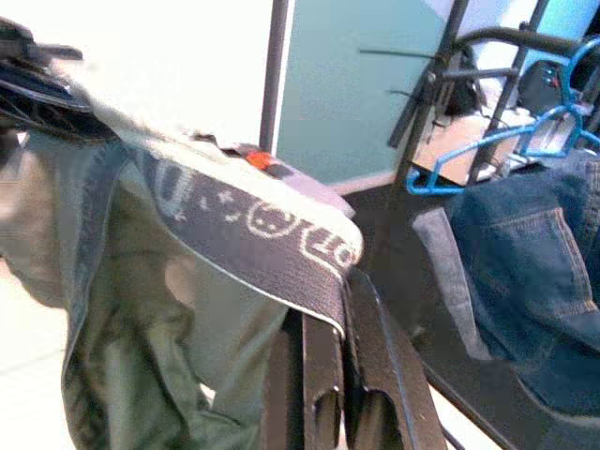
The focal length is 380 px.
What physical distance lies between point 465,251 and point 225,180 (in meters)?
0.379

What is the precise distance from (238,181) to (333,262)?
30 mm

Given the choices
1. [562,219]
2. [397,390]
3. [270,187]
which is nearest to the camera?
[397,390]

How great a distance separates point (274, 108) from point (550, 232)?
1124 mm

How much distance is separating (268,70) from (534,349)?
113.2 centimetres

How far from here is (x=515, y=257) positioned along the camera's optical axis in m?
0.384

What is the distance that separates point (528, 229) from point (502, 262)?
4.2cm

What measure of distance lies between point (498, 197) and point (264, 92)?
3.475 feet

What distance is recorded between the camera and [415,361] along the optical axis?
74 millimetres

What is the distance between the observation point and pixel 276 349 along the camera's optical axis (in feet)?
0.237

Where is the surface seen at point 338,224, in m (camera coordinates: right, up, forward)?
(0.009, -0.001, 0.088)

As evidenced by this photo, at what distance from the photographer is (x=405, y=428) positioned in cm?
6.2

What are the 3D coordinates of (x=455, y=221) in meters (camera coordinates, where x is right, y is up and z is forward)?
(0.168, -0.002, 0.411)

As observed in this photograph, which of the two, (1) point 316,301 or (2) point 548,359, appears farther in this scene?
(2) point 548,359

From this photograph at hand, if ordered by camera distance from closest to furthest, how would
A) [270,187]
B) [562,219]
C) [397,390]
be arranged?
[397,390], [270,187], [562,219]

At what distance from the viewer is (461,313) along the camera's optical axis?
429 millimetres

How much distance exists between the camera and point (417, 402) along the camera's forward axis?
6.6cm

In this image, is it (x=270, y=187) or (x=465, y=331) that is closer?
(x=270, y=187)

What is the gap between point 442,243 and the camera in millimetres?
418

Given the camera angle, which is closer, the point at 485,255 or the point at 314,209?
the point at 314,209

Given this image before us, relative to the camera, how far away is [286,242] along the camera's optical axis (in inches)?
3.32

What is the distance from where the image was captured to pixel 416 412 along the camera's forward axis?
0.064 m

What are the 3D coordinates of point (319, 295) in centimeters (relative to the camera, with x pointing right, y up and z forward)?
(0.4, -1.6, 7.7)
